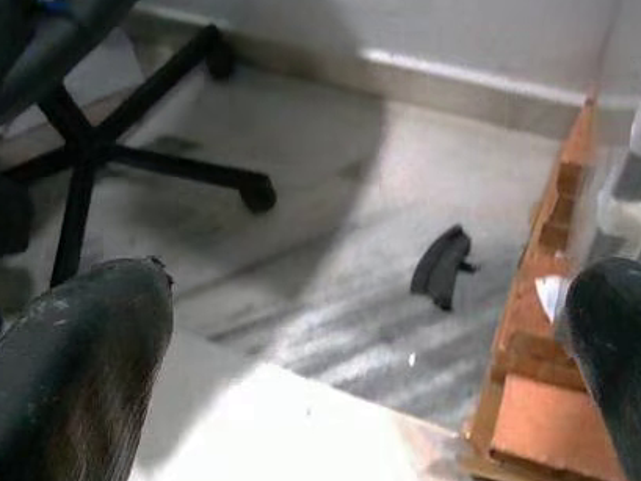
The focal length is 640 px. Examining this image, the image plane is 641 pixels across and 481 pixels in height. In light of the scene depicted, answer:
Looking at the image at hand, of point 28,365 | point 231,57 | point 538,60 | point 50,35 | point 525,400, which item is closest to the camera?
point 28,365

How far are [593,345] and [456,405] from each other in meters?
0.740

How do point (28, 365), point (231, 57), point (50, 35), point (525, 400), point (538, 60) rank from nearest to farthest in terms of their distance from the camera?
point (28, 365) → point (50, 35) → point (525, 400) → point (538, 60) → point (231, 57)

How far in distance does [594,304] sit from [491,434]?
2.203ft

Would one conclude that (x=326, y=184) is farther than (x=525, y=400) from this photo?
Yes

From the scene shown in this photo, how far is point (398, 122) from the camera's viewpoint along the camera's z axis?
101.8cm

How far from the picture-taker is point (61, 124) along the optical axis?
926mm

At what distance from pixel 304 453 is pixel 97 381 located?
30.10 inches

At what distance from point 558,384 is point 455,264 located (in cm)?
23.4

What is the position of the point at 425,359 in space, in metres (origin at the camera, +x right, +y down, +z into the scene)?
(0.138, 0.157, 0.833)

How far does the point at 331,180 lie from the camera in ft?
3.228

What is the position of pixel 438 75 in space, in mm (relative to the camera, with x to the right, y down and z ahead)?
(176, -246, 954)

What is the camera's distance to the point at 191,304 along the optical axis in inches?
36.22

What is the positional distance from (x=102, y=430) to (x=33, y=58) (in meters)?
0.580

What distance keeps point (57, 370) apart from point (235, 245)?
895mm

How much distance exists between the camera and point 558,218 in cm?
74.3

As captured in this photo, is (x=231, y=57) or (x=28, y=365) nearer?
(x=28, y=365)

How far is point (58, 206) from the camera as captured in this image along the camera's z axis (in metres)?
1.044

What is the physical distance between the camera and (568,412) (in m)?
0.694

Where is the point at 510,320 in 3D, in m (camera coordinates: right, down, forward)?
(0.205, 0.087, 0.683)

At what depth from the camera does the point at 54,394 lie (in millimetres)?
63

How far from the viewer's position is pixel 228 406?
84.1 cm

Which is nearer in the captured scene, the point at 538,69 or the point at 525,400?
the point at 525,400
